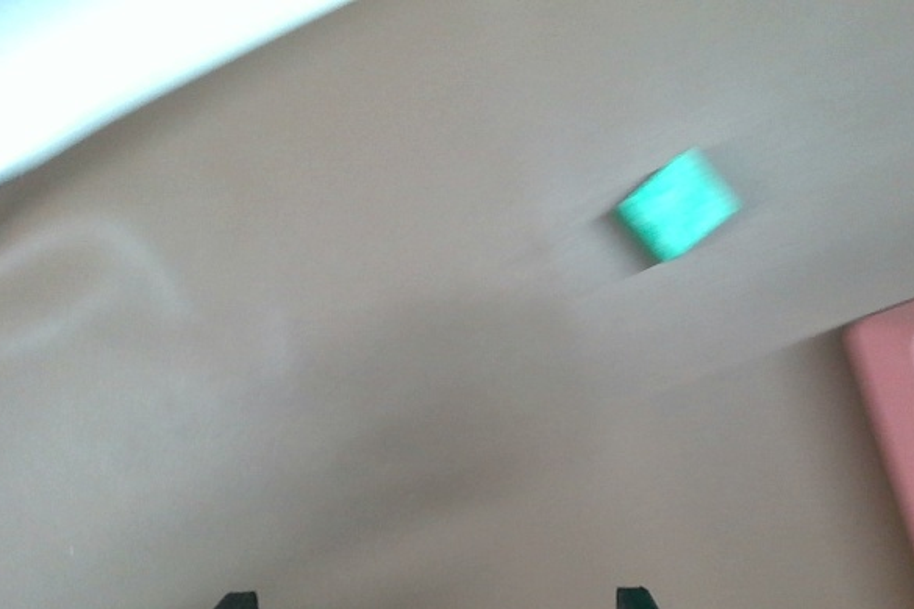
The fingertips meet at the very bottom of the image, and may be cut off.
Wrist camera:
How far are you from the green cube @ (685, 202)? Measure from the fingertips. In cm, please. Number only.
30.5
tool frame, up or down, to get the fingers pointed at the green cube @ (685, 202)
up
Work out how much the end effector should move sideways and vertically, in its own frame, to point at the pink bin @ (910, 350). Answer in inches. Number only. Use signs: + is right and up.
10.3, 2.1
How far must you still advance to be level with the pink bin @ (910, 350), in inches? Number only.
7.4
